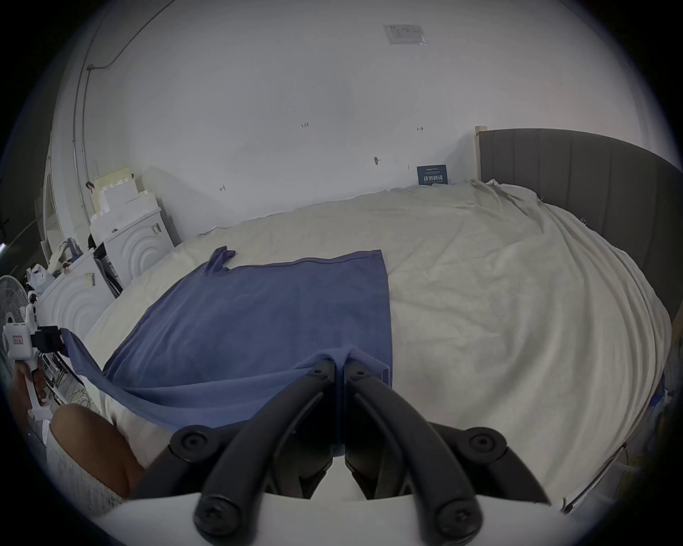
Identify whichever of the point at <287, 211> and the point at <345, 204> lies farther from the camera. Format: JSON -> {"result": "point at <287, 211>"}
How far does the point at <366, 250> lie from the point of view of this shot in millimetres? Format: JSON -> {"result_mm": 443}
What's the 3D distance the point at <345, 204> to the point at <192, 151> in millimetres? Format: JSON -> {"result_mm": 1161}
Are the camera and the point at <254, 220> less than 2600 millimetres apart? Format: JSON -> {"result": true}
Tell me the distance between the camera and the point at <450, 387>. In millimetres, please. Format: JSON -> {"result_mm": 169}
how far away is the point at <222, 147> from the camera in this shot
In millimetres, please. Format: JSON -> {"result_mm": 959}
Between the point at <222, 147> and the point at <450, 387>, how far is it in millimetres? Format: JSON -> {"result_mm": 1474}
